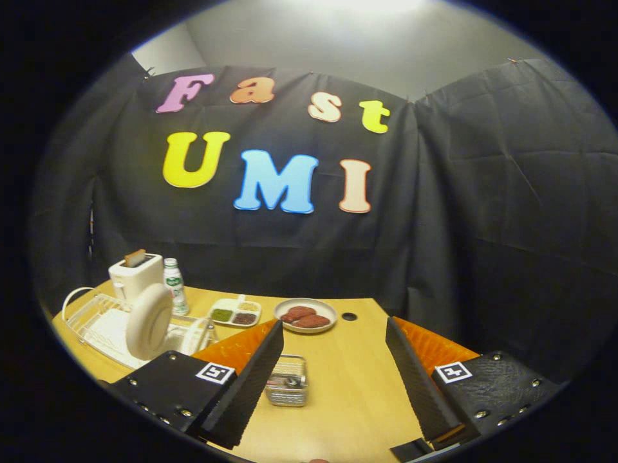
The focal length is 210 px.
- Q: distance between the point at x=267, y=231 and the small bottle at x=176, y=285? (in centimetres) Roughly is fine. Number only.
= 48
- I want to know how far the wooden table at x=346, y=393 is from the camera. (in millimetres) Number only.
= 289
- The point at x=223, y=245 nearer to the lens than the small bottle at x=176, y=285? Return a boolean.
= False
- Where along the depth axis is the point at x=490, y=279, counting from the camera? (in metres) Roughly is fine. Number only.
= 0.56
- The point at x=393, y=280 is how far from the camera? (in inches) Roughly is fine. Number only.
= 41
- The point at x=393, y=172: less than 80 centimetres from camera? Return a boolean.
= False
